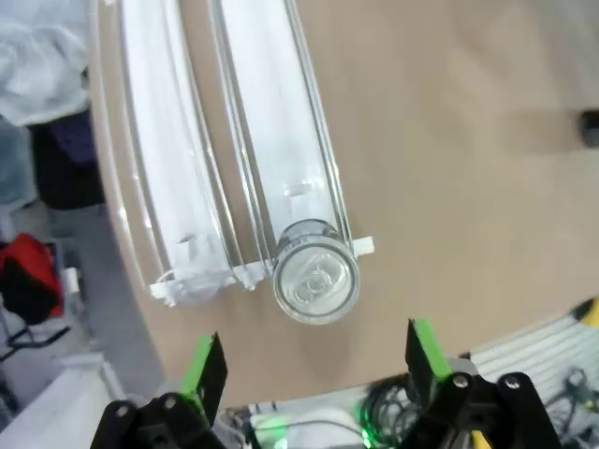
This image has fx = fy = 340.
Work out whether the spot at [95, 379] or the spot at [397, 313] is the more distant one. The spot at [95, 379].
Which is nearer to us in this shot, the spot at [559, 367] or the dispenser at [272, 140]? The dispenser at [272, 140].
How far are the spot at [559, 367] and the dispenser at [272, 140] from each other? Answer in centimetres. 74.1 cm.
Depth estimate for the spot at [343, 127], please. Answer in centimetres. 33.1 cm.
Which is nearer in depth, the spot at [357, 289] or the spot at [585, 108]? The spot at [357, 289].
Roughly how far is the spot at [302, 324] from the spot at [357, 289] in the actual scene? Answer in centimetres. 17.6 cm.
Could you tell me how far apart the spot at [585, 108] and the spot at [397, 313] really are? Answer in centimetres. 39.5 cm.
